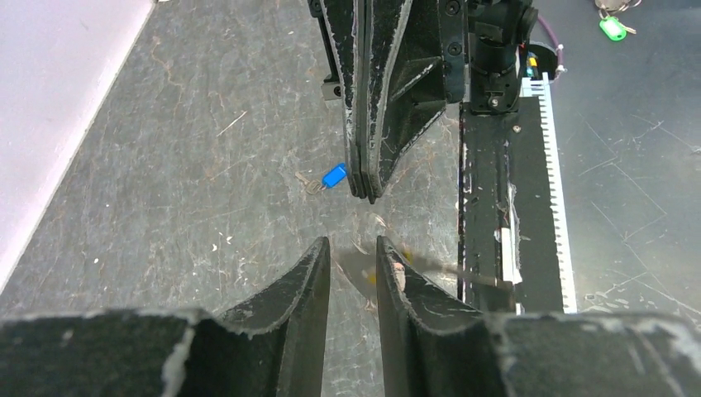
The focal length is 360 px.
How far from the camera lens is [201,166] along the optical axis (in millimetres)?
603

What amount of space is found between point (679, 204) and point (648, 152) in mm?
79

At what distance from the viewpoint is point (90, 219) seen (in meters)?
0.60

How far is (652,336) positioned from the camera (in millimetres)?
32

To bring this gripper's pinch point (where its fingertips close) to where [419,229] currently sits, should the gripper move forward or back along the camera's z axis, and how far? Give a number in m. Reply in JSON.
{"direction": "forward", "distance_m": 0.338}

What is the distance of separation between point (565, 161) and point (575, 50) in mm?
212

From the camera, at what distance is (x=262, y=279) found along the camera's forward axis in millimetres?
496

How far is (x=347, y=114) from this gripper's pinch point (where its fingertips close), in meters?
0.05

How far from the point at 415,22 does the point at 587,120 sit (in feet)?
1.54

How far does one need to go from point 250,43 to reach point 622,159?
26.65 inches

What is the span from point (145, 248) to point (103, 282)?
77 mm

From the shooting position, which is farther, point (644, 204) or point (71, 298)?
point (71, 298)

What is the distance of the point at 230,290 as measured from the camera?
0.50 m

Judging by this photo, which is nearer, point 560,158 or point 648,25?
point 560,158

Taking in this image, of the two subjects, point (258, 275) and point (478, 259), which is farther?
point (258, 275)

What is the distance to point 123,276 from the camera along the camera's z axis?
0.54m

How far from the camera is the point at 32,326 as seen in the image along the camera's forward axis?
33mm

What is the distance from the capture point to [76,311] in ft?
1.72

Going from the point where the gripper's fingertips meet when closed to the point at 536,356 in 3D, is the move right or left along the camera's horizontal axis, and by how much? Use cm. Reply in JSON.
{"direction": "right", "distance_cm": 1.8}

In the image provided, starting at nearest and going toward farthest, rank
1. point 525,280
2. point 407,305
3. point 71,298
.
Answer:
point 407,305 → point 525,280 → point 71,298

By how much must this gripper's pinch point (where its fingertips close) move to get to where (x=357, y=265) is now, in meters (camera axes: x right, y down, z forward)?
(0.004, 0.070, 0.331)

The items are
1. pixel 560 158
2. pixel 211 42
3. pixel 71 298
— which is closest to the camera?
pixel 560 158

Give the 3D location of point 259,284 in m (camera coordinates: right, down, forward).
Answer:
(-0.134, 0.117, 0.493)

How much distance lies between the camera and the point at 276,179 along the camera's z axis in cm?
56.5

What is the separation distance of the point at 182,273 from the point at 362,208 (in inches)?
11.07

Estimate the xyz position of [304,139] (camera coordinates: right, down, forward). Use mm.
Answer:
(-85, -99, 589)

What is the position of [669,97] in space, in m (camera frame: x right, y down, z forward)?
(0.445, -0.146, 0.503)
